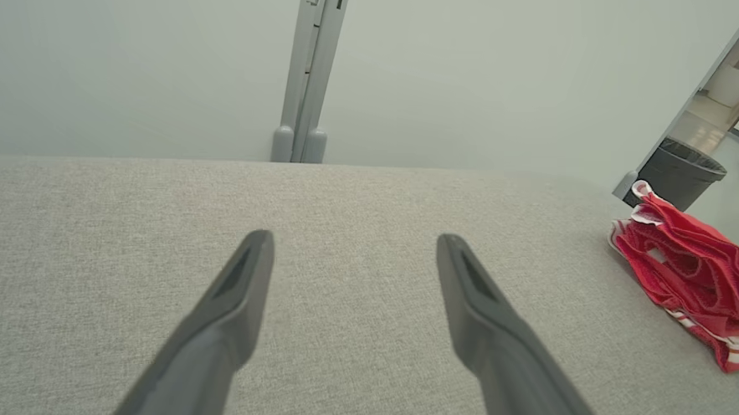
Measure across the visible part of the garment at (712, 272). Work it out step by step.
Actual span ≈ 8.5 cm
Endpoints: (671, 314), (738, 247)
Span in the image = √((738 - 671)² + (314 - 247)²) = 95 px
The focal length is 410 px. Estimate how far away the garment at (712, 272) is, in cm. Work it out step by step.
Distance = focal length · actual span / span in the image = 410 · 8.5 / 95 = 36.7 cm
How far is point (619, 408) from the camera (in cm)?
28.8
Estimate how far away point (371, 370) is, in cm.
25.8
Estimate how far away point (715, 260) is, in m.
0.356
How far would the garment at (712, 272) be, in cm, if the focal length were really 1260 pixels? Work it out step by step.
Distance = focal length · actual span / span in the image = 1260 · 8.5 / 95 = 112.7 cm
